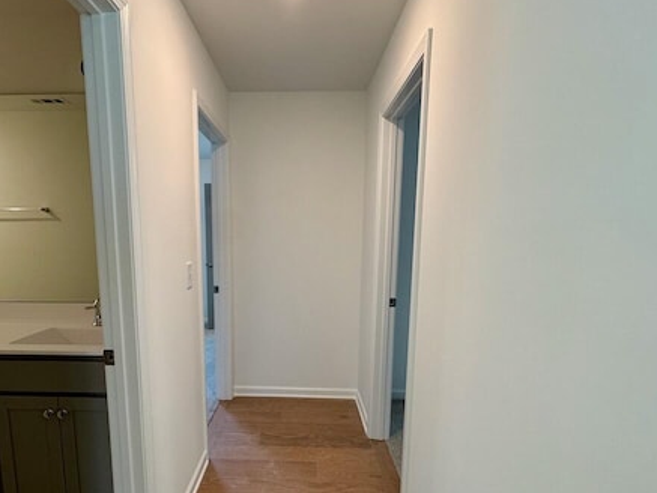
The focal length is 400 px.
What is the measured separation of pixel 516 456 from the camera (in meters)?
0.88

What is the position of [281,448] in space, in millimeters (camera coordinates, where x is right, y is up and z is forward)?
(-305, -1308, 2433)

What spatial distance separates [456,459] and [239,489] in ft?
4.50

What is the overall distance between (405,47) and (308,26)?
0.52 m

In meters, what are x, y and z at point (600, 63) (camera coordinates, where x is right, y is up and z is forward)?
(0.43, 0.29, 0.74)

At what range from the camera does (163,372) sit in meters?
1.56

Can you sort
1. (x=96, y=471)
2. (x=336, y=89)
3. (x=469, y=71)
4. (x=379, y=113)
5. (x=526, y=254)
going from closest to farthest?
(x=526, y=254), (x=469, y=71), (x=96, y=471), (x=379, y=113), (x=336, y=89)

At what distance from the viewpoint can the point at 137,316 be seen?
4.27 feet

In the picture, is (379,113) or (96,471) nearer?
(96,471)

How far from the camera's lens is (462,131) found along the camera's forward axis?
1.30 meters

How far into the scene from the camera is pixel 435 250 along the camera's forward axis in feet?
4.91

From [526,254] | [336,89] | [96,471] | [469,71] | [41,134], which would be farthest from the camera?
[336,89]

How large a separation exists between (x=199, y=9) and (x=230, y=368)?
95.4 inches

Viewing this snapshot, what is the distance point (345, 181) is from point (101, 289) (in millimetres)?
2189

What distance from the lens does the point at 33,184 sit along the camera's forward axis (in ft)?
6.57

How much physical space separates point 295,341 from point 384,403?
916 mm

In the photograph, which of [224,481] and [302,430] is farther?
[302,430]

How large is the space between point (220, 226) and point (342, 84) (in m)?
1.34

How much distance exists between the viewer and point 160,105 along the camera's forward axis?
1610 mm

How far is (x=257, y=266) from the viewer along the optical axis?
3158 millimetres

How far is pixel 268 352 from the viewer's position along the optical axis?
126 inches

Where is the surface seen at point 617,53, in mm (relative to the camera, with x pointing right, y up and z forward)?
(434, 287, 707)

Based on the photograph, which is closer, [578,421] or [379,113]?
[578,421]
